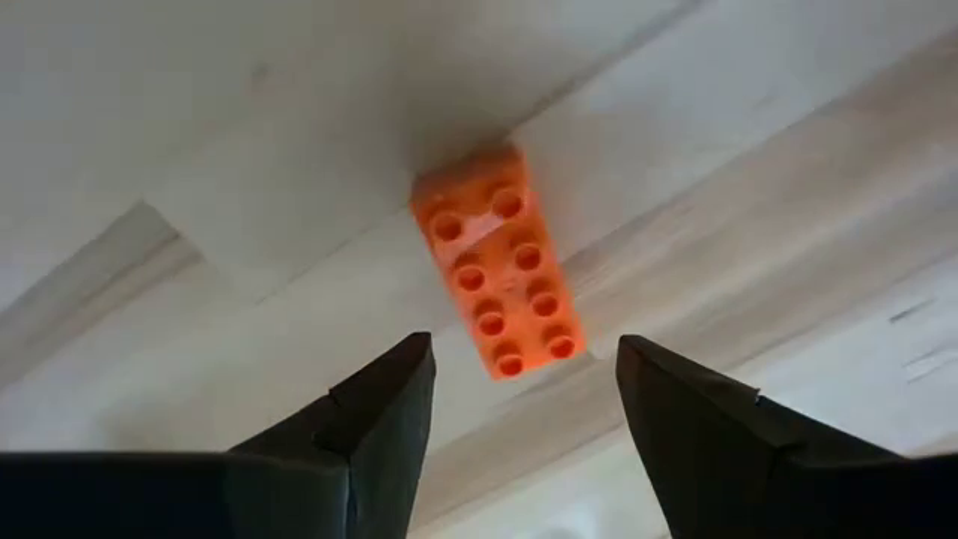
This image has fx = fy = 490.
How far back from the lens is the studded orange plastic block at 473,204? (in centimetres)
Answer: Approx. 12.4 cm.
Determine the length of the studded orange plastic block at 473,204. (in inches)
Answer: Approx. 2.5 in.
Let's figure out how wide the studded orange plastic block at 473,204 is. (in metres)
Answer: Approx. 0.030 m.
